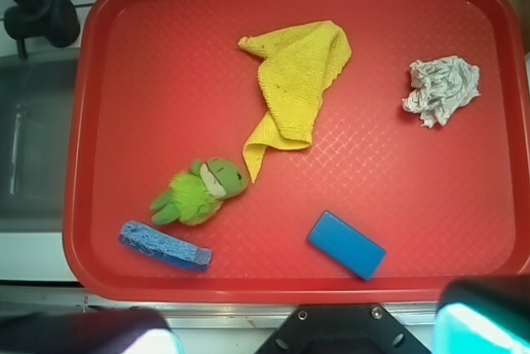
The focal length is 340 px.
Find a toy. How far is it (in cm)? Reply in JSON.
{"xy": [195, 191], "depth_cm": 27.7}
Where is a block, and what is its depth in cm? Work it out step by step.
Position in the image: (346, 245)
Opposite edges: (315, 224), (378, 268)
Apparent size = sqrt((378 - 315)**2 + (268 - 224)**2) = 77 px
Actual size ~ 6.4 cm
Depth = focal length * actual size / apparent size = 340 * 6.4 / 77 = 28.3 cm
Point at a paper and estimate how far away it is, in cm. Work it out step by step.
Position in the image: (442, 92)
Opposite edges: (439, 125), (442, 57)
Apparent size = sqrt((442 - 439)**2 + (125 - 57)**2) = 68 px
Actual size ~ 5.9 cm
Depth = focal length * actual size / apparent size = 340 * 5.9 / 68 = 29.5 cm
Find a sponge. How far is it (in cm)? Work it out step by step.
Position in the image: (163, 245)
Opposite edges: (122, 230), (208, 264)
Apparent size = sqrt((208 - 122)**2 + (264 - 230)**2) = 92 px
Actual size ~ 7.6 cm
Depth = focal length * actual size / apparent size = 340 * 7.6 / 92 = 28.1 cm
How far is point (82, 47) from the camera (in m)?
0.297
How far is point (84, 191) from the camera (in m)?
0.287
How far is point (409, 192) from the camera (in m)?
0.299
